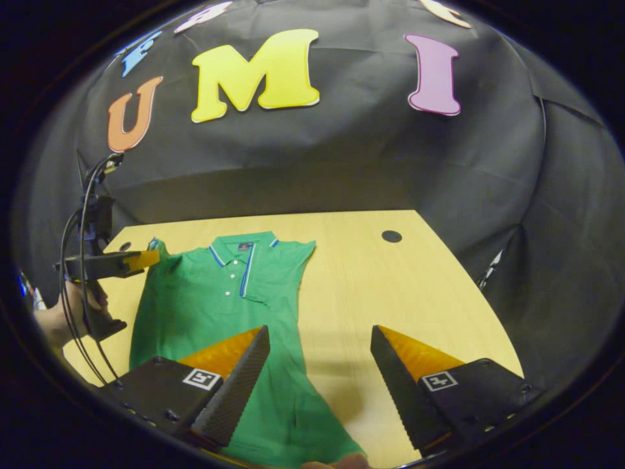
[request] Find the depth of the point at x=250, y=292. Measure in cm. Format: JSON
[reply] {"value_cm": 35.6}
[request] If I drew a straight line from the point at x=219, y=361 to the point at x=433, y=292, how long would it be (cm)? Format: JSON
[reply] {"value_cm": 38.2}
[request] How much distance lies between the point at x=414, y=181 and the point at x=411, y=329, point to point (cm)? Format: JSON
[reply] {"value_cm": 45.7}
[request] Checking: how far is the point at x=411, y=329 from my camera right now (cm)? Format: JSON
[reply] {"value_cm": 27.3}
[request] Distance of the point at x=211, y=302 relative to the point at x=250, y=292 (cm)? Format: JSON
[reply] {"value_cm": 8.2}
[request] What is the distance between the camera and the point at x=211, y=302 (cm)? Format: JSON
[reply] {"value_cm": 33.5}
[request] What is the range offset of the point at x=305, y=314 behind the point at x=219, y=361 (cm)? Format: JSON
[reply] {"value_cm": 23.7}
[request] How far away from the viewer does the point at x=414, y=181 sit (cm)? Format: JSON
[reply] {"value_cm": 53.4}
